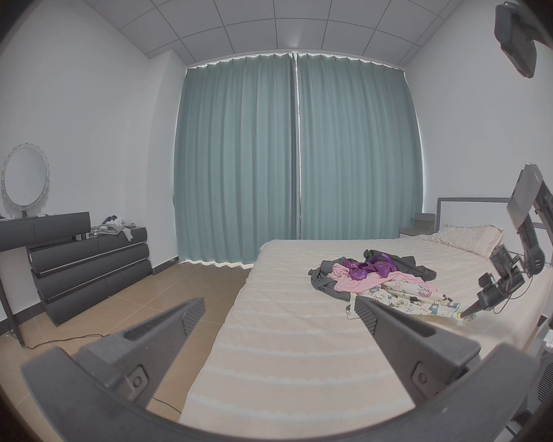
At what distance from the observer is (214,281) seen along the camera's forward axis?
153.6cm

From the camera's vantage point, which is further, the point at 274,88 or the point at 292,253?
the point at 274,88

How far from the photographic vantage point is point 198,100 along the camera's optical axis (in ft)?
5.708

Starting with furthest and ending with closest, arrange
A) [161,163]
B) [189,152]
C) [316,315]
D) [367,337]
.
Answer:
[189,152], [161,163], [316,315], [367,337]

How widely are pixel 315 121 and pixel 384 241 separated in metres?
1.523

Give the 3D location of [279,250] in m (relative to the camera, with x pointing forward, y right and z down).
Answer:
(1.198, 0.024, 0.224)

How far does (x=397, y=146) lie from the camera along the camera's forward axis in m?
1.643

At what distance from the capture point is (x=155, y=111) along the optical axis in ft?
4.483

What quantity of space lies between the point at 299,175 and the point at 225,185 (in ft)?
2.856

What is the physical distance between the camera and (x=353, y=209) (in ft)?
5.810

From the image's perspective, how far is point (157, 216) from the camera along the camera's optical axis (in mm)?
1627

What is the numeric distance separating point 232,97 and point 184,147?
89.8 centimetres

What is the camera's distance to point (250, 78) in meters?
1.668

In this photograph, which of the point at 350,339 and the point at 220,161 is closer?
the point at 350,339

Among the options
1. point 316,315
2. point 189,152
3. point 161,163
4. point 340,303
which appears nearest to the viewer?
point 316,315

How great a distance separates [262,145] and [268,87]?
0.809 meters

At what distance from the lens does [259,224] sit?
1879mm

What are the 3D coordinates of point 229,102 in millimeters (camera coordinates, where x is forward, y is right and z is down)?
(1725, -604, -1503)

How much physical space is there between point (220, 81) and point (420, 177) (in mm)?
2989

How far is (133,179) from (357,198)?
2.593 m

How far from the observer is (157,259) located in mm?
1612

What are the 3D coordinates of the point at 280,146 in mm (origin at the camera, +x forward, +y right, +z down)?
(1752, 46, -851)

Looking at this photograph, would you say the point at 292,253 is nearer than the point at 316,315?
No
